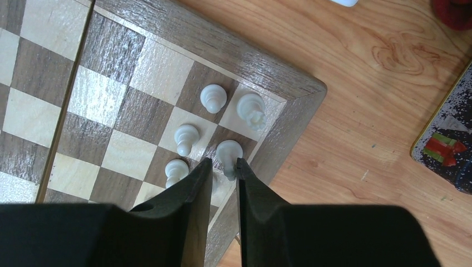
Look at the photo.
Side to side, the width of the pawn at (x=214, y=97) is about 0.6 in.
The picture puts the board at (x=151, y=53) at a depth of 5.3 in.
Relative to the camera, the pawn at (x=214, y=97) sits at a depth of 5.6 in.
